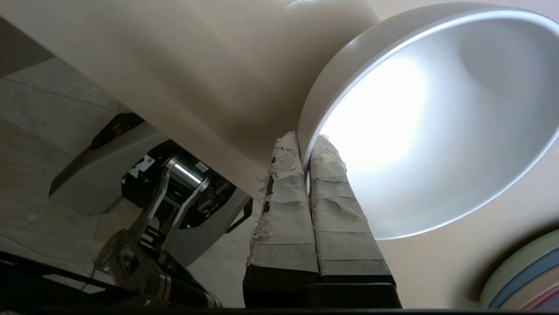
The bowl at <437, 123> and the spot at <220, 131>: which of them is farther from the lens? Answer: The spot at <220, 131>.
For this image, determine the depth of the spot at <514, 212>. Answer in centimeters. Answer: Approx. 29.9 centimeters.
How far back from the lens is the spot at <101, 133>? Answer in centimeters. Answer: Approx. 87.4 centimeters.
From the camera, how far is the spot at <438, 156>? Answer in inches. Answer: Approx. 5.5 inches.
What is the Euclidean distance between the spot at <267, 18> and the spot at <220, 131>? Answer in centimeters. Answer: Approx. 7.6 centimeters.
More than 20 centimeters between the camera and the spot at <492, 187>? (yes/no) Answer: No.
